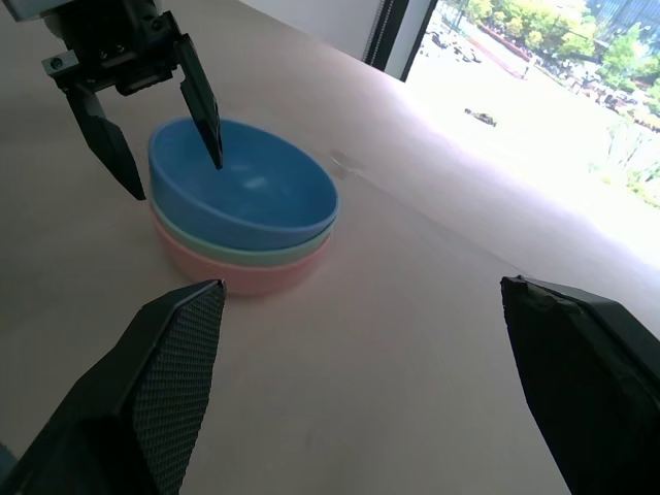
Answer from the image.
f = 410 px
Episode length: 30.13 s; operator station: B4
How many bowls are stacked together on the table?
There are three bowls in the stack.

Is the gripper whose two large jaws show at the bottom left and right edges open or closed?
The gripper is open.

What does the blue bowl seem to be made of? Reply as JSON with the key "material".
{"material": "plastic"}

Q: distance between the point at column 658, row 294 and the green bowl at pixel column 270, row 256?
Approximately 45.7 cm.

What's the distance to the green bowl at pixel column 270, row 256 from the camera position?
It's 26.0 cm away.

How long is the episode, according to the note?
30.13 s

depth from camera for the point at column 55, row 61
It's roughly 22.9 cm from the lens.

